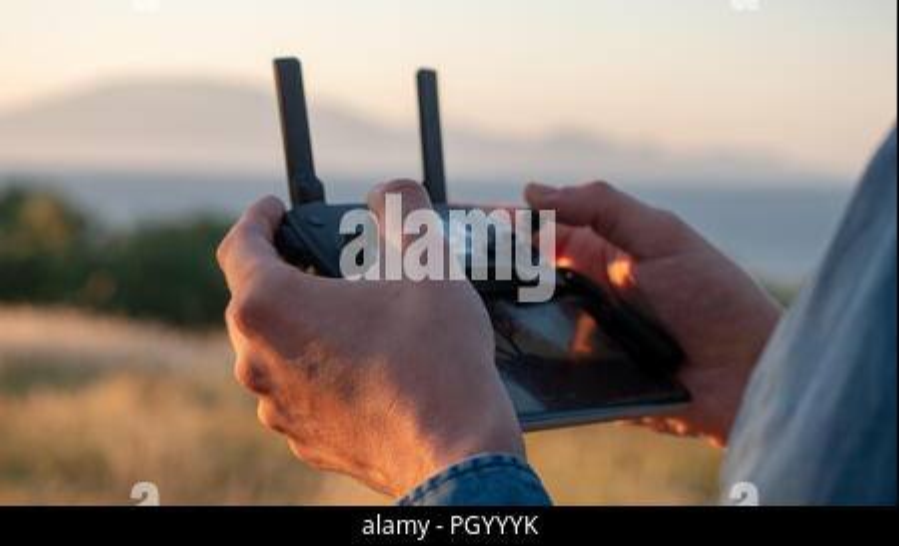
camera to pixel (x=366, y=345) distance pls
(Unit: centimetres)
43.3 cm
closer one? pixel (x=288, y=299) / the remote controller at (x=514, y=323)
pixel (x=288, y=299)
Depth to pixel (x=794, y=455), please. (Unit: centimetres)
32.8 cm
I'd like the distance from the camera to pixel (x=640, y=349). (Unit: centimetres)
57.2 cm
